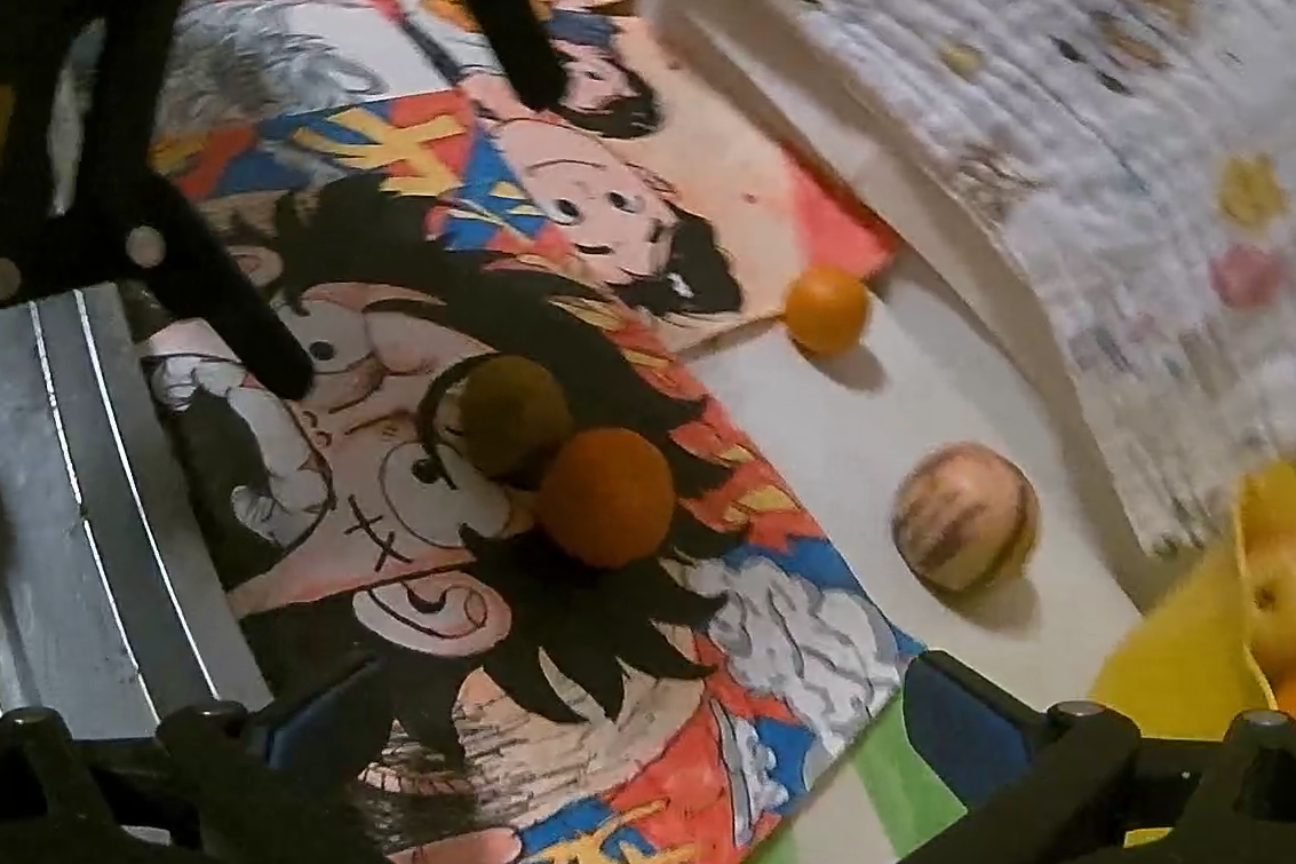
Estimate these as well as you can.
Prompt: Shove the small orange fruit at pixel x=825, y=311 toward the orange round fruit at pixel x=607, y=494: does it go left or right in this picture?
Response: left

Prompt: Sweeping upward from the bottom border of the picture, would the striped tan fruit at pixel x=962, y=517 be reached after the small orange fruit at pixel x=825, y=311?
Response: no

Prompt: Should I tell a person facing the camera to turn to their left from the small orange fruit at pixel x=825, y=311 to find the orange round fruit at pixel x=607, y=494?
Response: no

